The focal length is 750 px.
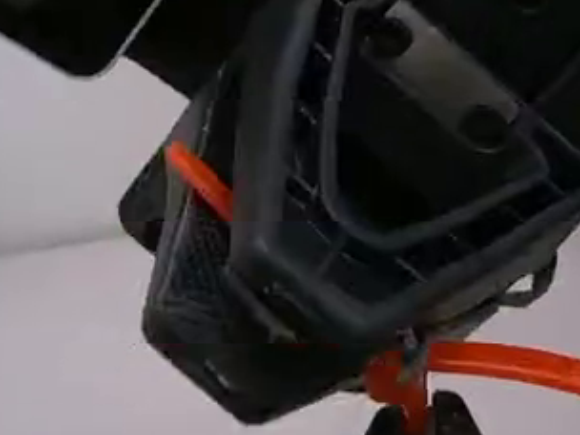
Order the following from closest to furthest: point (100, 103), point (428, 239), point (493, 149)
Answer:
point (428, 239) < point (493, 149) < point (100, 103)

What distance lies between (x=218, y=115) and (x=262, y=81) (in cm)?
1.4

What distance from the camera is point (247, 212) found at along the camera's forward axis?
92 millimetres

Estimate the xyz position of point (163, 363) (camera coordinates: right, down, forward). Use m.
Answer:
(-0.113, 0.133, 0.724)

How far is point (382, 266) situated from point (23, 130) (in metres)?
0.853

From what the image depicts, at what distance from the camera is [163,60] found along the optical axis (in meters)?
0.185

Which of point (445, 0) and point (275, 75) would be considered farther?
point (445, 0)

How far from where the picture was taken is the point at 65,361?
0.754 metres

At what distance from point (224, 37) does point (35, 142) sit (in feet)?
2.507

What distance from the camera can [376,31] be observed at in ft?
0.414

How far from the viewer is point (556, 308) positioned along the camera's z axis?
690 mm

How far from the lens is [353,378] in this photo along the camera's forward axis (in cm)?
9.9

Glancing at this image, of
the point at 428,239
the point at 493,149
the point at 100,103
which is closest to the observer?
the point at 428,239

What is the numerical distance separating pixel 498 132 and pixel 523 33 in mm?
29

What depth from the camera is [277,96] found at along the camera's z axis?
10.3 cm

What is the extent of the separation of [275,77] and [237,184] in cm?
1.8

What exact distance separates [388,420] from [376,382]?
10 mm

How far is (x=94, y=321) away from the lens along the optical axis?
805mm

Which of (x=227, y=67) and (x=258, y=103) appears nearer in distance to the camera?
(x=258, y=103)

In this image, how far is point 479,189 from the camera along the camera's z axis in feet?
0.411

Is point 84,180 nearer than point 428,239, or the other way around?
point 428,239

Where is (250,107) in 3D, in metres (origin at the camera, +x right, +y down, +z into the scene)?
(-0.005, -0.016, 0.108)

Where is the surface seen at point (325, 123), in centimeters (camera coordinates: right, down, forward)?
(0.5, -1.3, 10.4)
